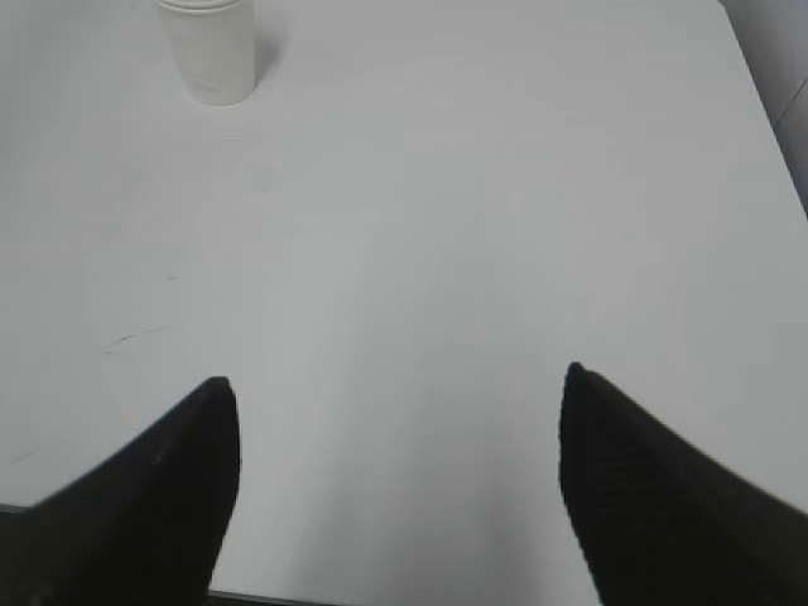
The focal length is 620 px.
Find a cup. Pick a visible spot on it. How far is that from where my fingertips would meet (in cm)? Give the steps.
Where the fingertips would meet: pixel (400, 410), depth ≈ 12.1 cm
Cup: pixel (211, 48), depth ≈ 42.7 cm
Forward = object depth - fingertip depth = 42.7 - 12.1 = 30.6 cm
Right of the fingertips ≈ -13.2 cm
Down from the fingertips ≈ -18.4 cm
Distance = √(forward² + right² + down²) = √(30.6² + (-13.2)² + (-18.4)²) = 38.1 cm
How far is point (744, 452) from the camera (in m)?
0.341
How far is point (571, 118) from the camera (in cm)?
50.3
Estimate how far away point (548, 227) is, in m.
0.427
